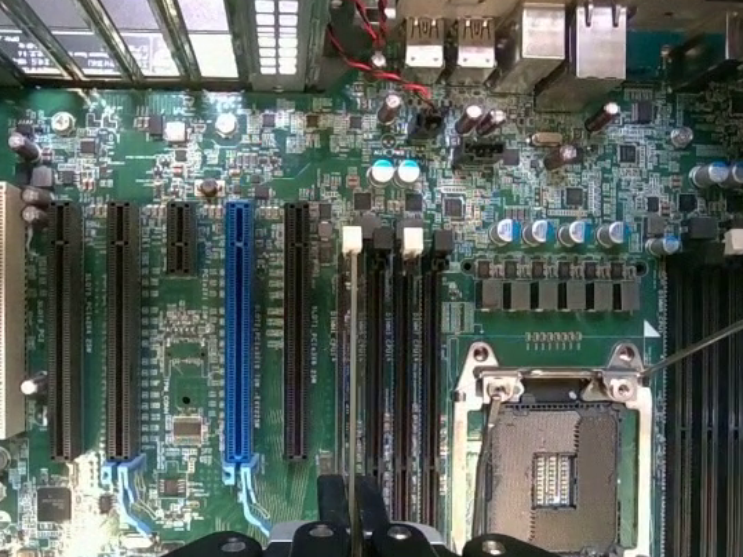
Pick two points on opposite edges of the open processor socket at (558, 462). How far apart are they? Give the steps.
True span ≈ 7.6 cm
Edge pixels: (452, 462), (651, 462)
Apparent span = 651 - 452 = 199 px
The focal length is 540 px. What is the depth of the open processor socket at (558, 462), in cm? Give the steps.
Depth = focal length * true span / apparent span = 540 * 7.6 / 199 = 20.6 cm
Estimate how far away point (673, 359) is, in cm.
18.1
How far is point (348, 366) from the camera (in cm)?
19.7
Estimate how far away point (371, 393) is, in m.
0.195
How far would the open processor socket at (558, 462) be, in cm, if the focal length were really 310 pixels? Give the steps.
Depth = focal length * true span / apparent span = 310 * 7.6 / 199 = 11.8 cm
